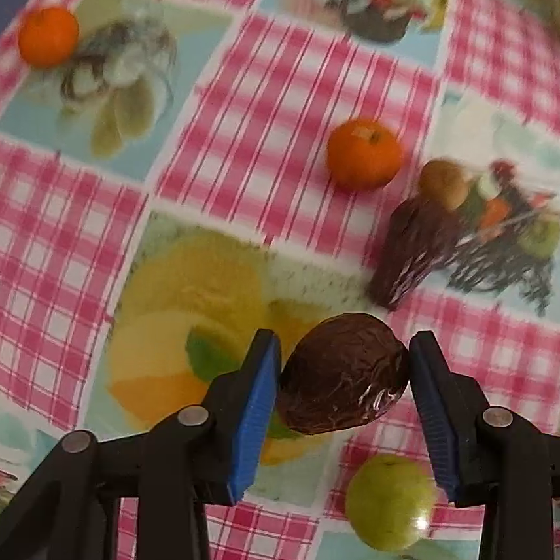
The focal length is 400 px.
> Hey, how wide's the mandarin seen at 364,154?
37 millimetres
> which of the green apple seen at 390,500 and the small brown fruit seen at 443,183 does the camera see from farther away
the small brown fruit
